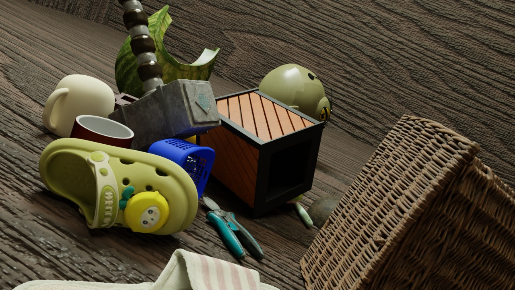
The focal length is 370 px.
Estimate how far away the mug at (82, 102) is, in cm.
61.9
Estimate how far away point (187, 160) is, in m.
0.50
